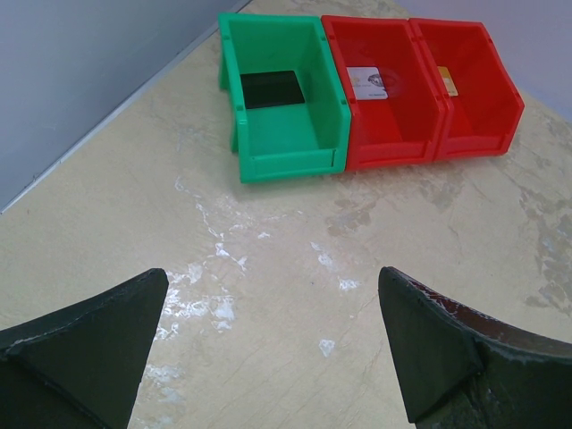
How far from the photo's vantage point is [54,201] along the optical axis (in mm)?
348

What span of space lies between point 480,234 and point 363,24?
0.304 meters

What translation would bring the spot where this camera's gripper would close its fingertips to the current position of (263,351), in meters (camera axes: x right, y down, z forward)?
(-0.019, 0.107, 0.194)

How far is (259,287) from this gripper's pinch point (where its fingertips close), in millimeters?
221

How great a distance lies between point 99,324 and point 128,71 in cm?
40.9

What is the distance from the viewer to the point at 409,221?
43.0 centimetres

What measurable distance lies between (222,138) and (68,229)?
19.0 cm

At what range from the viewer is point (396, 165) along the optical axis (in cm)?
45.5

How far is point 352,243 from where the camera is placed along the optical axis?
40.3cm

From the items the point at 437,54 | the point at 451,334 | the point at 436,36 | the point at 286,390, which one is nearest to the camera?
the point at 451,334

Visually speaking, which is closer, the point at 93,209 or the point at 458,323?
the point at 458,323

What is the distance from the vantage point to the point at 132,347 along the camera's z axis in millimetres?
115

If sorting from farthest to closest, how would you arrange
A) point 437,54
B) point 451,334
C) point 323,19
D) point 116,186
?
point 437,54, point 323,19, point 116,186, point 451,334

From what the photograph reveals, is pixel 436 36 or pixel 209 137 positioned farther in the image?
pixel 436 36

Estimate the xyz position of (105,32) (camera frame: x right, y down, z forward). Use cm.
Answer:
(-19.1, -19.1, 35.6)

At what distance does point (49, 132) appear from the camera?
369 mm

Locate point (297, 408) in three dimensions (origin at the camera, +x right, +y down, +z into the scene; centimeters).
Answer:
(0.6, 18.4, 33.1)

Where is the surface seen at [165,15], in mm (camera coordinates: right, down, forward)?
(-152, -247, 420)

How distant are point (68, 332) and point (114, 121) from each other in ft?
1.211

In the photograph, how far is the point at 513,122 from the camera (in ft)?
1.443

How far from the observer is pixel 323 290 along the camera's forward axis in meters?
0.376

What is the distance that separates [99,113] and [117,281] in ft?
0.704

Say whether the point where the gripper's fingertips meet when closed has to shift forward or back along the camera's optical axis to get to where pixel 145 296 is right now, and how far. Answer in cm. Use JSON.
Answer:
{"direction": "back", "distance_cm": 2.3}

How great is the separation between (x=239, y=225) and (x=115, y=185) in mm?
137

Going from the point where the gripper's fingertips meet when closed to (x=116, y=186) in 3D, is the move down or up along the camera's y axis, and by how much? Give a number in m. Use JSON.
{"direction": "up", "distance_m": 0.058}

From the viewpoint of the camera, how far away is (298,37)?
0.418 meters
